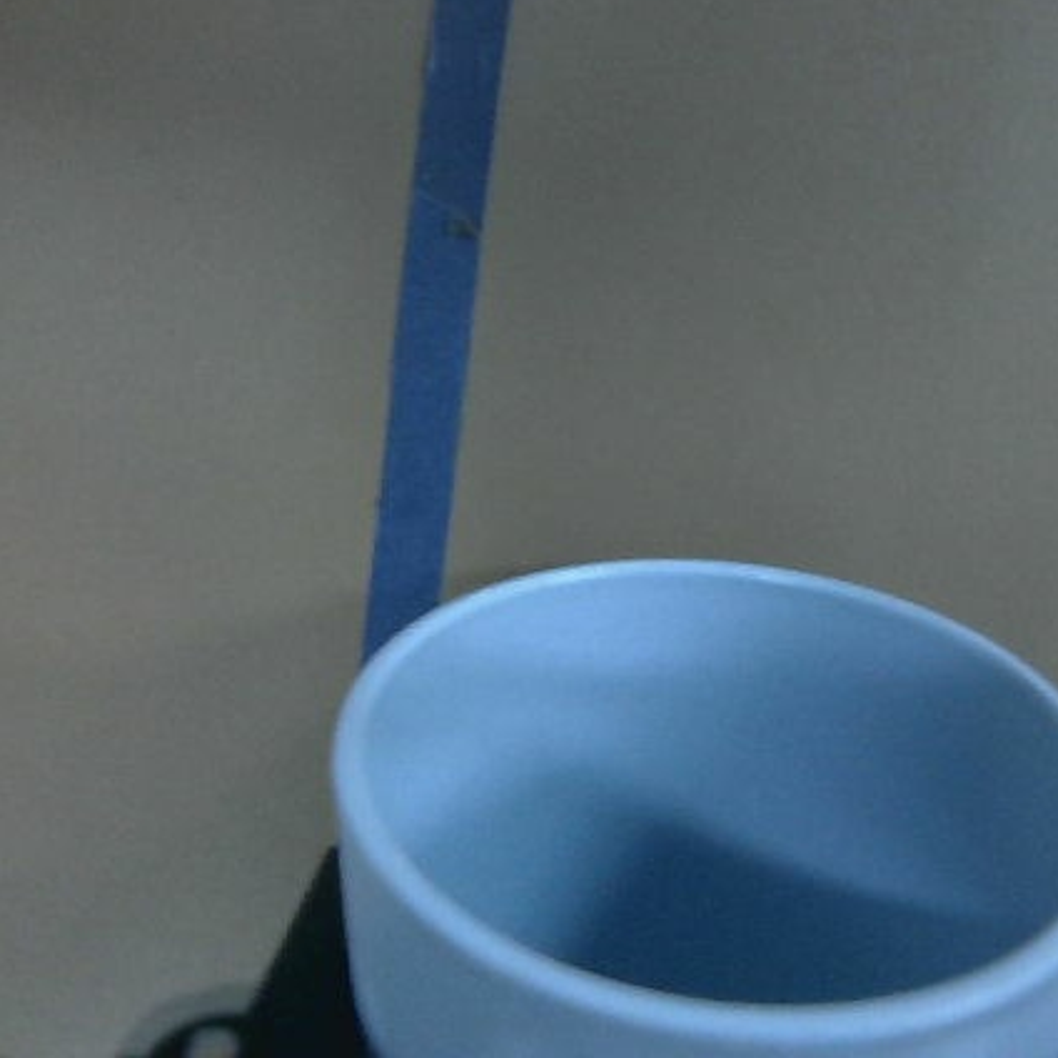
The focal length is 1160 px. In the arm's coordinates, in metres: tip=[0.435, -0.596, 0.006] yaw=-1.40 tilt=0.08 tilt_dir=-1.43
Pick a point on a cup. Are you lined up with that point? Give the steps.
Cup: at (794, 809)
Spot straight below the gripper: (685, 880)
Offset right in the image ≈ 0.015 m
Offset up in the image ≈ 0.011 m
Image right, in the arm's axes = (cos(yaw), sin(yaw)) = (cos(-1.40), sin(-1.40)) = (0.170, -0.985)
Image up, in the arm's axes = (-sin(yaw), cos(yaw)) = (0.985, 0.170)
Move = offset right · image right + offset up · image up = 0.015 · (0.170, -0.985) + 0.011 · (0.985, 0.170) = (0.013, -0.013) m
New position = tip + move = (0.435, -0.596) + (0.013, -0.013) = (0.448, -0.609) m
Distance to move = √(0.013² + (-0.013)²) = 0.018 m
Lined up (within 0.02 m)? 0.018 < 0.02, so yes
